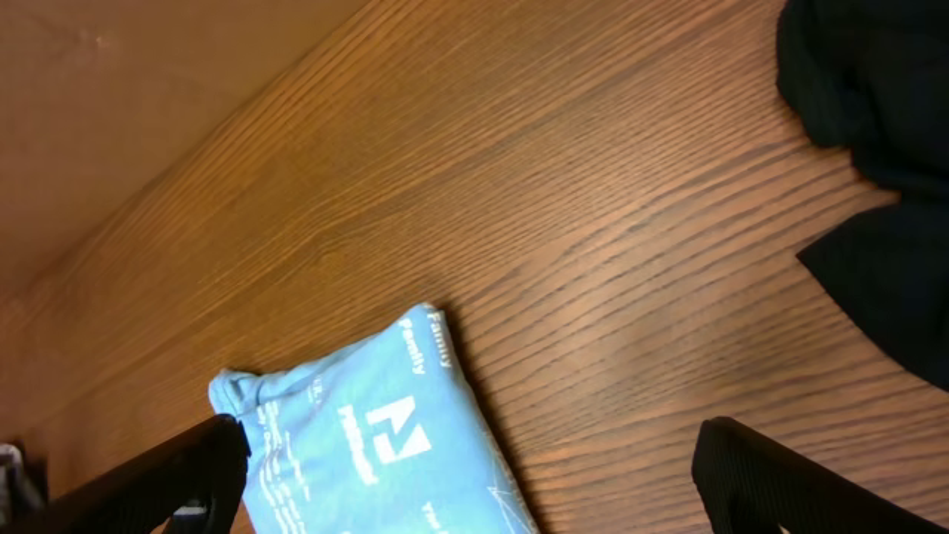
Which way must you shift to be aligned with the cloth at pixel (377, 460): left or right? -> left
Should the arm shift up or down, in the image from its camera, to be aimed at the cloth at pixel (377, 460)? -> down
fingertips to the cloth at pixel (377, 460), forward component along the gripper's pointing direction only? A rough figure will do. -> 178 millimeters
